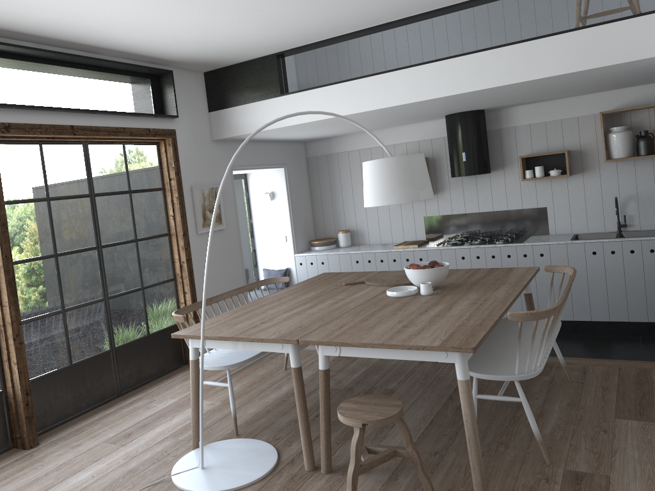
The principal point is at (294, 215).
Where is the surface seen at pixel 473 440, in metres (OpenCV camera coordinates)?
(0.84, 1.06, 2.65)

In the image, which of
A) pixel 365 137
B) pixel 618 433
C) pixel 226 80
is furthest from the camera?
pixel 365 137

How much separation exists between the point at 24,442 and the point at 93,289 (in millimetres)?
1213

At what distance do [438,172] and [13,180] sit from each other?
445cm

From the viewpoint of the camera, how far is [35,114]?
411 cm

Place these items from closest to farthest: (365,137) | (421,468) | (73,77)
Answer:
(421,468)
(73,77)
(365,137)

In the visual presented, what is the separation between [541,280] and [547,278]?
6 cm

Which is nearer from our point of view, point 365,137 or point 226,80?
point 226,80

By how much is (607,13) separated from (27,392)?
4818mm

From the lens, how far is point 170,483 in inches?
125

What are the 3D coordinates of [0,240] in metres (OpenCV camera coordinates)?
(-1.98, 0.17, 3.81)

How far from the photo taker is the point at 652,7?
12.6ft

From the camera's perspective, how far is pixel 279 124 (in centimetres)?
536

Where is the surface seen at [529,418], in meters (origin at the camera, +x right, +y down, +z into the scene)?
(1.22, 1.06, 2.94)

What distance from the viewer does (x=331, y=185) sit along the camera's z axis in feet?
23.9

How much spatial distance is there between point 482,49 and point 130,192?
3.16m

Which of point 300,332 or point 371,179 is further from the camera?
point 371,179

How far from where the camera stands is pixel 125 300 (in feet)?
16.0

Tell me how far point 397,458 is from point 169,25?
129 inches

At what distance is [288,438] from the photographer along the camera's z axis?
3572 millimetres

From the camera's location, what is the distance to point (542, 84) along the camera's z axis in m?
4.52

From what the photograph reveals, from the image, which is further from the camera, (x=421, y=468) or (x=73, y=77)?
(x=73, y=77)

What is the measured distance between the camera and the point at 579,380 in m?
3.93
